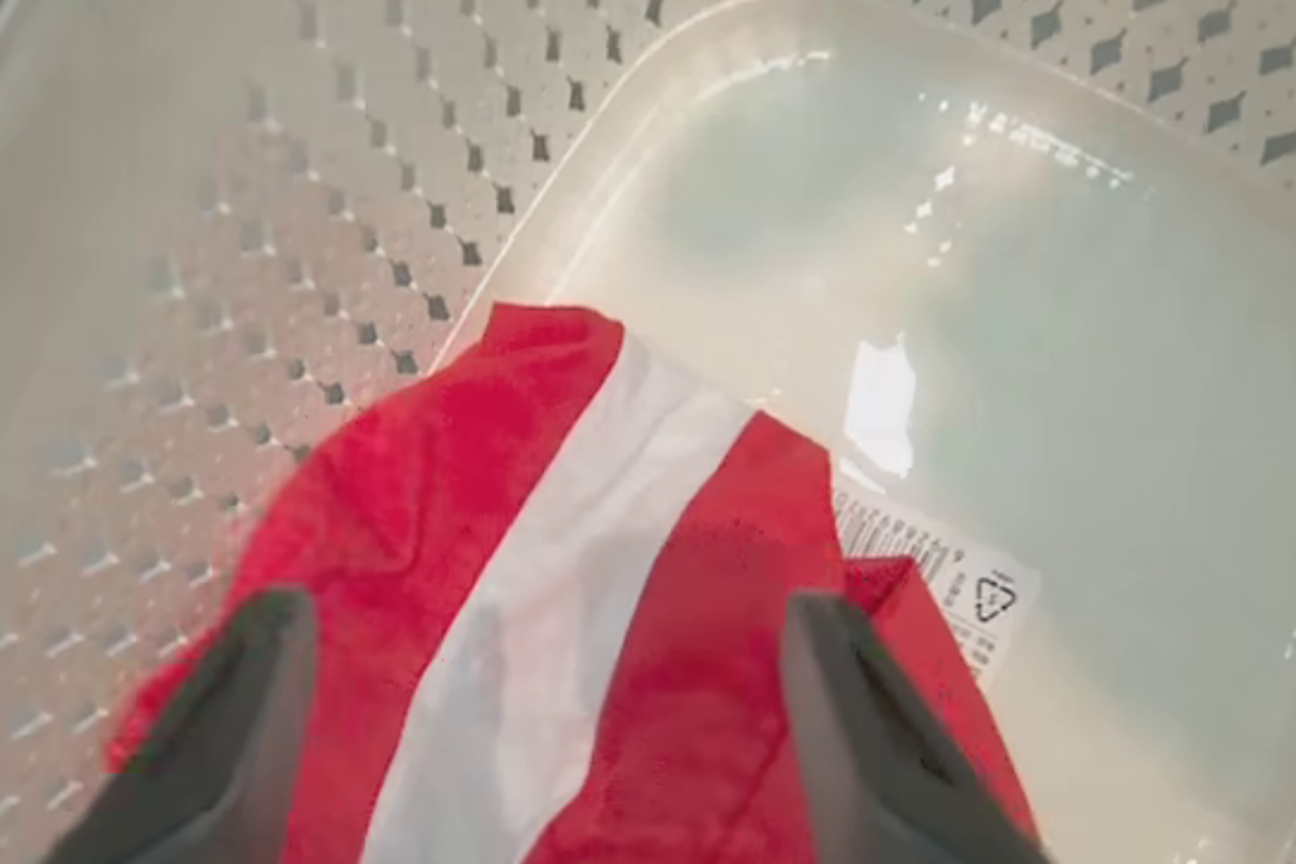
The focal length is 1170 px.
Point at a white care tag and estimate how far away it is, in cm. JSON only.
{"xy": [979, 581], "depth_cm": 24.1}
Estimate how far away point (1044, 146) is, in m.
0.240
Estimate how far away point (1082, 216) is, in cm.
24.0
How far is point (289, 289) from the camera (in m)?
0.159
